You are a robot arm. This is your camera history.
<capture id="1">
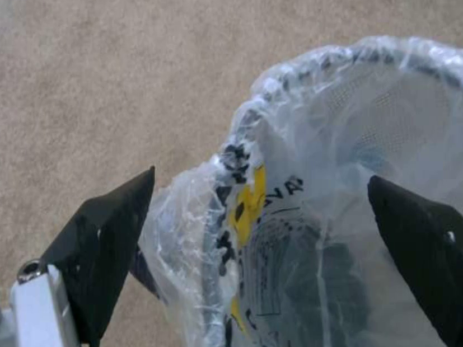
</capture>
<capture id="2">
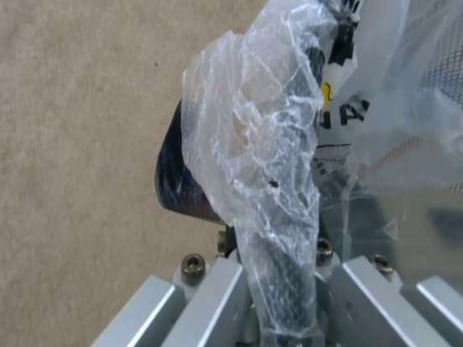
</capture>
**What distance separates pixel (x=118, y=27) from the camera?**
521 mm

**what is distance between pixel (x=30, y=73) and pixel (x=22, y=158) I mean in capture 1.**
131 mm

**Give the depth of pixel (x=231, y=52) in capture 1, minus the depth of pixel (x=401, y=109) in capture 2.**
320 mm

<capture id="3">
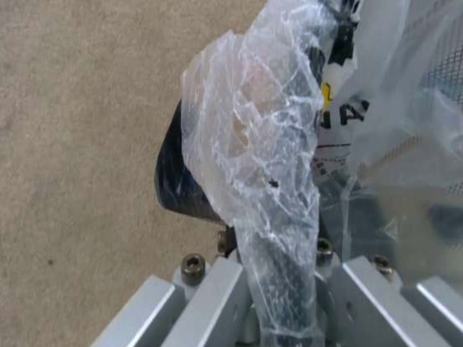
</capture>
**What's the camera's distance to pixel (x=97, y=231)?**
425 mm

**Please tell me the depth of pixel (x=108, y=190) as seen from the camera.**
445 mm

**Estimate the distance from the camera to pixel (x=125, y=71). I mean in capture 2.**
499 mm

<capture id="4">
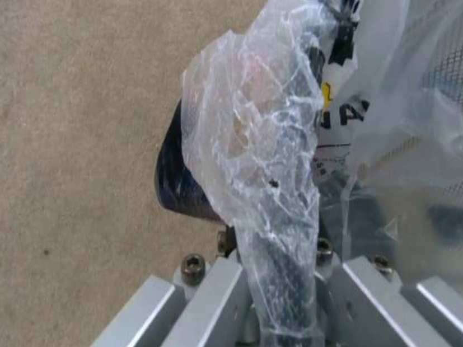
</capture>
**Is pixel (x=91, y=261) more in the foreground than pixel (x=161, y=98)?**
yes

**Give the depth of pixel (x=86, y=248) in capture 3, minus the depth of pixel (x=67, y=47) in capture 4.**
-77 mm

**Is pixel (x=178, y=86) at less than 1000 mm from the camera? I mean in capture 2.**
yes

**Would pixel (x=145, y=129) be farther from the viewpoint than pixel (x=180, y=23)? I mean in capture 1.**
no

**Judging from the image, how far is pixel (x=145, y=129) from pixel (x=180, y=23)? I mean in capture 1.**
196 mm

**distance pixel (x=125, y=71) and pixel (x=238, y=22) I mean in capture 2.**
231 mm

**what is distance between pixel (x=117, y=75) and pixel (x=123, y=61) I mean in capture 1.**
24 mm

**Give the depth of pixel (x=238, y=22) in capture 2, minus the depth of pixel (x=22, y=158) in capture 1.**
116 mm

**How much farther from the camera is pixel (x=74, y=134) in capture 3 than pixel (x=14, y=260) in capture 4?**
69 mm

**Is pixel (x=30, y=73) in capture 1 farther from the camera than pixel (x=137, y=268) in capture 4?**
yes

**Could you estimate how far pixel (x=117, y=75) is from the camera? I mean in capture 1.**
497 mm

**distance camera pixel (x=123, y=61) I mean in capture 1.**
507 mm

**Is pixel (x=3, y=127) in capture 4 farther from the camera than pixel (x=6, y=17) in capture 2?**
no

